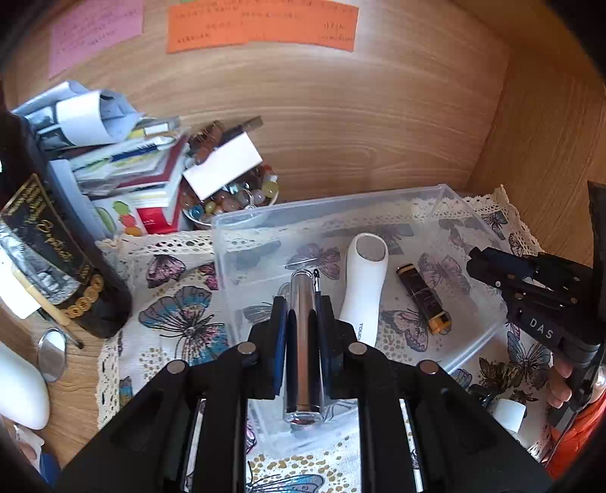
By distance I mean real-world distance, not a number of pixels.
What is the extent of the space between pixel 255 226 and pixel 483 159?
0.447 metres

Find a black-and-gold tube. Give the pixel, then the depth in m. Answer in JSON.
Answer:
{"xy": [424, 299], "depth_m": 0.196}

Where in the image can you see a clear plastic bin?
(242, 235)

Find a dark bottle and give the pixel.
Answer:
(57,258)

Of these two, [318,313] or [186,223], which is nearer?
[318,313]

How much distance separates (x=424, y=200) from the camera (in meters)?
0.250

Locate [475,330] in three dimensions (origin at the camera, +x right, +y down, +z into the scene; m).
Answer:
(0.184, 0.090, 0.184)

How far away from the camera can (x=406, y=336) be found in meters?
0.182

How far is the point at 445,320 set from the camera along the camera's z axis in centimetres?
18.1

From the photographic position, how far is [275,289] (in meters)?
0.208

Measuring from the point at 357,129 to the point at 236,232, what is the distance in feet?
0.682

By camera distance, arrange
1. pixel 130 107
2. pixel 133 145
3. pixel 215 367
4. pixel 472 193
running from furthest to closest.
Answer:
1. pixel 472 193
2. pixel 130 107
3. pixel 133 145
4. pixel 215 367

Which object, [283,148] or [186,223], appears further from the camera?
[283,148]

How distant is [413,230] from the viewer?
282 mm

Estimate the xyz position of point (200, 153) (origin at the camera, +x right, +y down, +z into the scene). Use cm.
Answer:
(-8.7, -7.8, 17.3)

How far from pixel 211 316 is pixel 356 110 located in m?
0.285

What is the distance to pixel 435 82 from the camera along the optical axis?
231mm

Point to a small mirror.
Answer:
(51, 354)

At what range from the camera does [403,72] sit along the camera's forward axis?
22.0cm

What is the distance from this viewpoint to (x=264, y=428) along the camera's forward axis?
12.5 centimetres

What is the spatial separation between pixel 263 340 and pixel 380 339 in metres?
0.133

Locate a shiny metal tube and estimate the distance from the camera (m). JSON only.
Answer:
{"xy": [303, 341], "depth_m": 0.098}
